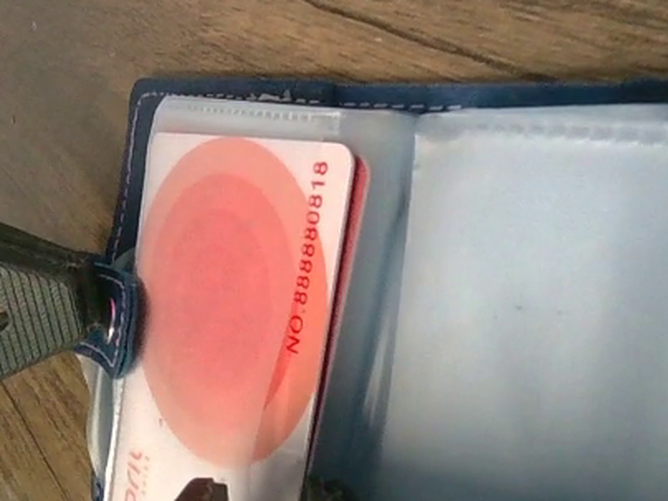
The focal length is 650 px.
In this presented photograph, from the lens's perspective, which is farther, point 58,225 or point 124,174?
point 58,225

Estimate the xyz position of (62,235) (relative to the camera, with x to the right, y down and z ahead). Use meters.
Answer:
(-0.073, -0.004, 0.167)

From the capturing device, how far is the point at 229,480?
100mm

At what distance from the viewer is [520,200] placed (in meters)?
0.079

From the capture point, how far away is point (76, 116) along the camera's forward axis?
0.162m

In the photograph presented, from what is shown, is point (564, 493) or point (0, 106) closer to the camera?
point (564, 493)

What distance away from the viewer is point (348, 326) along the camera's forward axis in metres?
0.087

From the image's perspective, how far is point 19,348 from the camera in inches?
4.83

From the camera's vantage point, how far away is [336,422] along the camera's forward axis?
8.9 cm

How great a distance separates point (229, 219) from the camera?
102 mm

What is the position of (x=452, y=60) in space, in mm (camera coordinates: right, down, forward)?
(16, -26, 92)

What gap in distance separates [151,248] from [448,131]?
0.060m

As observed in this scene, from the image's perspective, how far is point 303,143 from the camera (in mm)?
91

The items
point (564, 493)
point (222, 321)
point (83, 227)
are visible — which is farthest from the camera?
point (83, 227)

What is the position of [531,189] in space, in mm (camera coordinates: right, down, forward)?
(23, -7, 78)

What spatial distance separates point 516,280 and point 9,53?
0.177 m

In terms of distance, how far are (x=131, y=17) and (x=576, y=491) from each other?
5.12 inches

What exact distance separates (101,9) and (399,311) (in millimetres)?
114

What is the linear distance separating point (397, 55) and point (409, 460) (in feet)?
0.189

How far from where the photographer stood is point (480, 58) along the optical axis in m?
0.089

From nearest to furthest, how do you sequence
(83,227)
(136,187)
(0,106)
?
(136,187) → (83,227) → (0,106)

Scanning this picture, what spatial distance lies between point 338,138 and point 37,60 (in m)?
0.129

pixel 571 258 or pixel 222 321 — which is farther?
pixel 222 321
